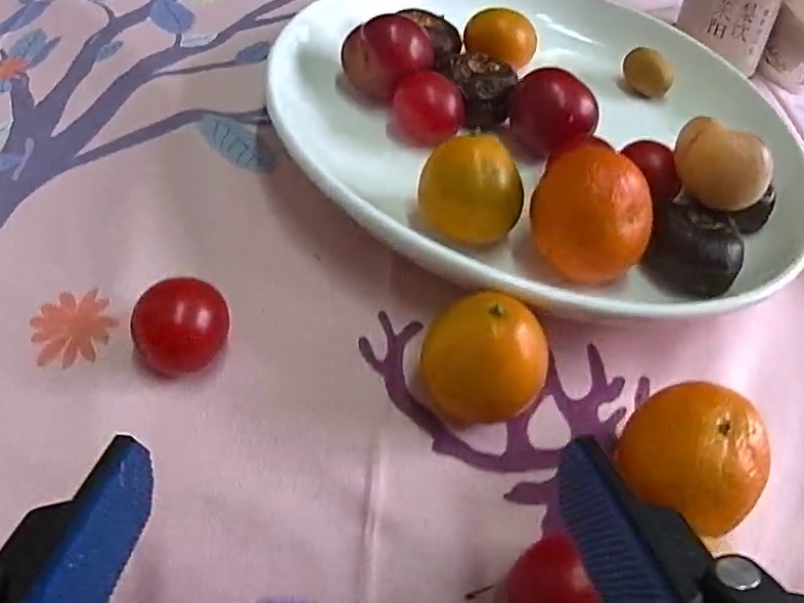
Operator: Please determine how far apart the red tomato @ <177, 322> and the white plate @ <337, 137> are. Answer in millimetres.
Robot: 118 millimetres.
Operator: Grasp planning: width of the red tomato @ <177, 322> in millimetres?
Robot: 30 millimetres.
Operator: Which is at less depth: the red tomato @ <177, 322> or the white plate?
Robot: The red tomato.
